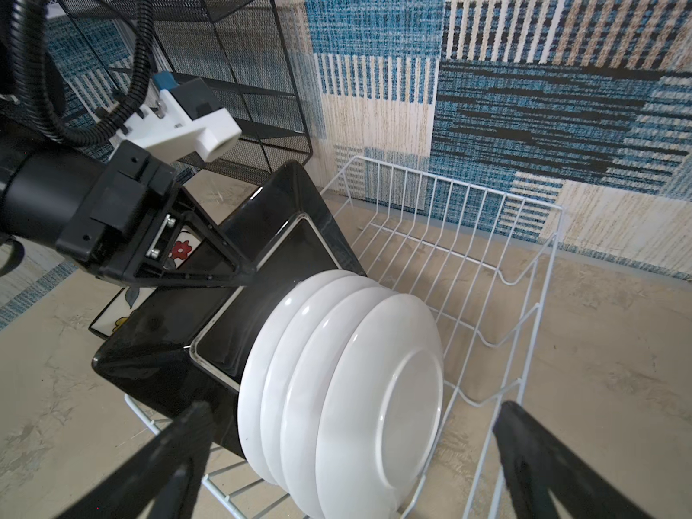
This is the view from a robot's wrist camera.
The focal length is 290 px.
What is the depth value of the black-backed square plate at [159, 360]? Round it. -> 0.21 metres.
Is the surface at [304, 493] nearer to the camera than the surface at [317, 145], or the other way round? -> The surface at [304, 493].
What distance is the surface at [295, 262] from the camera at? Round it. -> 0.27 metres.
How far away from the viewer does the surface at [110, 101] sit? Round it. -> 0.63 metres.
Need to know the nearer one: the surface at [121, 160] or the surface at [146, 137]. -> The surface at [121, 160].
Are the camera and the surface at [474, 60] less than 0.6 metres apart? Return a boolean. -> True
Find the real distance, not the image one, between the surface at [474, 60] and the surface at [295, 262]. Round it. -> 0.36 metres.
